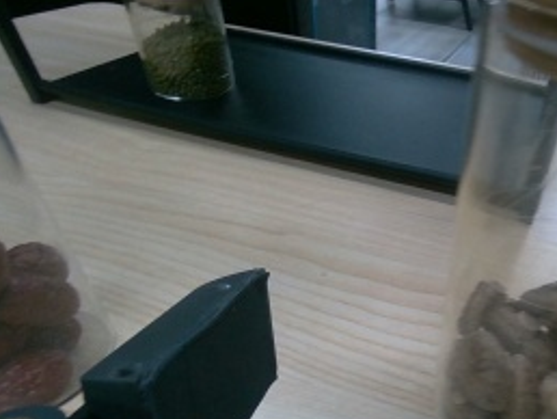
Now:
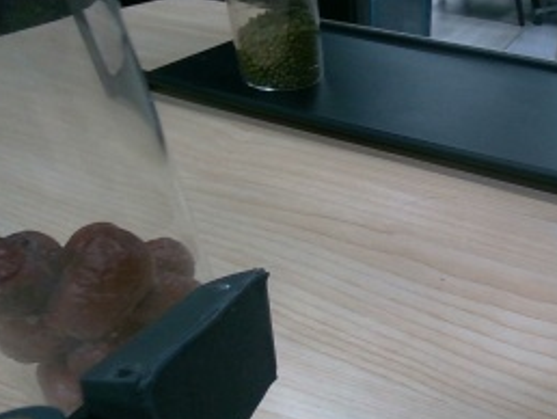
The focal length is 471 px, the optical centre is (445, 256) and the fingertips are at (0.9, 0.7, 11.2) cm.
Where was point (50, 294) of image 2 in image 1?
out of view
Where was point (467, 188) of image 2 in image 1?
[361, 191]
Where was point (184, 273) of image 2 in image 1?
[54, 274]
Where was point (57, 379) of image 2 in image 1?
out of view
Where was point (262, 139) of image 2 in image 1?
[166, 147]
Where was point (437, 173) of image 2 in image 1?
[334, 177]
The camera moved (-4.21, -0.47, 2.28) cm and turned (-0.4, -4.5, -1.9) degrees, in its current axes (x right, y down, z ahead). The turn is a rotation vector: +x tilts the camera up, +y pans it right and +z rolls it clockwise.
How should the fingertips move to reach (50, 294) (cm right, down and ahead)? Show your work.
In image 1: out of view, so can't triangulate
Depth by eye ≈ 12.0 cm
Right of the camera = (x - centre x) · depth / focal length = (50 - 445) · 12.0 / 471 = -10.1 cm
Down from the camera = (y - centre y) · depth / focal length = (294 - 256) · 12.0 / 471 = 1.0 cm
From the fingertips = (right, down, depth) - fingertips = (-10.1, 1.0, 12.0) - (0.9, 0.7, 11.2) = (-11.0, 0.3, 0.8) cm
Between the fingers? no
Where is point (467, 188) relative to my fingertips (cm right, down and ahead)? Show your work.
In image 1: (361, 191)
Lens distortion: small
With the camera's turn undone = (361, 191) rotated by (0.4, 4.5, 1.9) degrees = (401, 186)
Parallax in x = 401 - 467 = -66 px
Pixels from centre = 401 - 445 = -44 px
Depth = (focal length · move right - pixels from centre · move ahead) / parallax = (471 · (-4.21) - (-44) · 2.28) / (-66) = (-1982.91 - (-100.32)) / (-66) = -1882.59 / (-66) = 28.5 cm
Right of the camera = (x - centre x) · depth / focal length = (467 - 445) · 28.5 / 471 = 1.3 cm
Down from the camera = (y - centre y) · depth / focal length = (188 - 256) · 28.5 / 471 = -4.1 cm
From the fingertips = (right, down, depth) - fingertips = (1.3, -4.1, 28.5) - (0.9, 0.7, 11.2) = (0.4, -4.8, 17.3) cm
Between the fingers? no
